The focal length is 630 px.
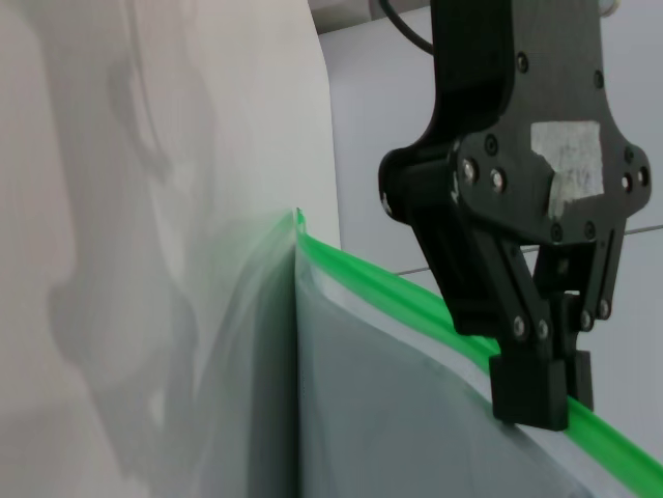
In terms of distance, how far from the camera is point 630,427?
18.52 inches

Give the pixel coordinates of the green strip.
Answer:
(399, 296)

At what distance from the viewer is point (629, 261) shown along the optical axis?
512mm
